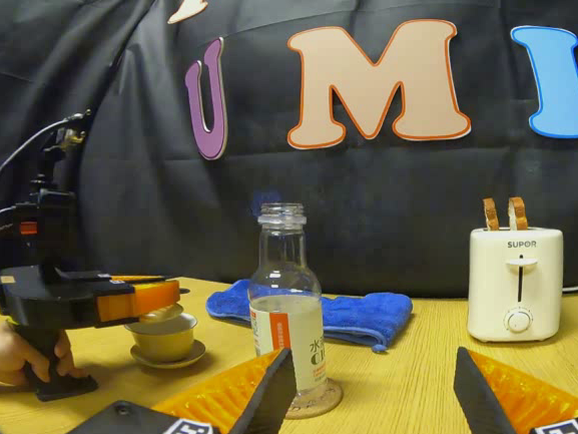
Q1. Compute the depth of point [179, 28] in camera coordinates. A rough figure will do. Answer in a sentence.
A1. That's 838 mm.

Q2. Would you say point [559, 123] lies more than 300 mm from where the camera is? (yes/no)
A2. yes

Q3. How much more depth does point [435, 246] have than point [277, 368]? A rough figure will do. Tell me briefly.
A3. Close to 423 mm.

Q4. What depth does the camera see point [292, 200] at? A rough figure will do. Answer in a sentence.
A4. I'd say 682 mm.

